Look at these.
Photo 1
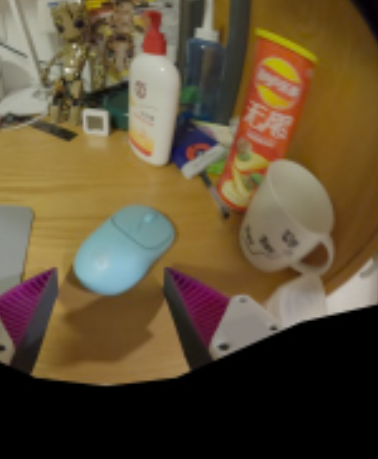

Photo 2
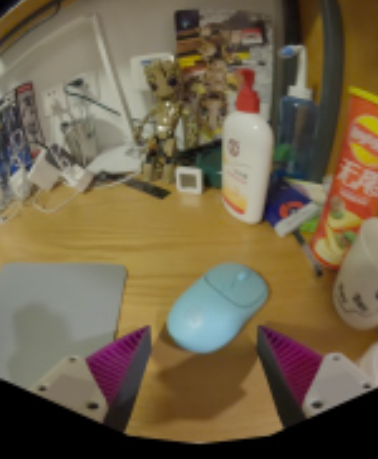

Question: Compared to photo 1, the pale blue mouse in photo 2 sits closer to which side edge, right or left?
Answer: right

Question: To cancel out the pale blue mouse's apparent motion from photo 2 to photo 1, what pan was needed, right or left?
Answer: left

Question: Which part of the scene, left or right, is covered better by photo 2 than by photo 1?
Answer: left

